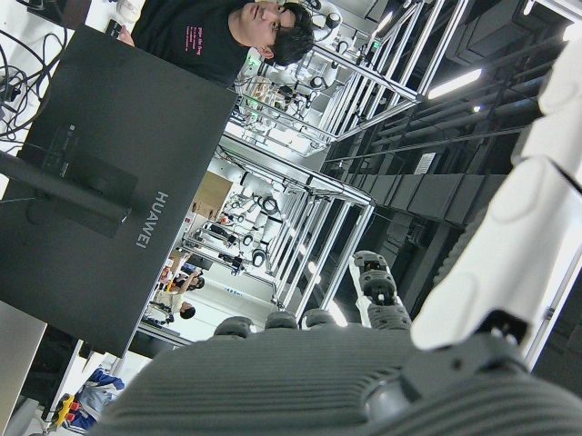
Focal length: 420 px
Input: Taking depth into account, what's the distance between point <498, 345> and point <220, 368> (cm)? A rough figure will do. Digits only.
Output: 6
Input: Taking depth into account, what's the distance between point <248, 361> and point <369, 331> (cm)? A rough figure will do. Digits only.
Output: 4
Input: Taking depth into account, what's the distance between point <239, 373> and point <391, 392> (cm)? A rough figure will do. Digits only.
Output: 3
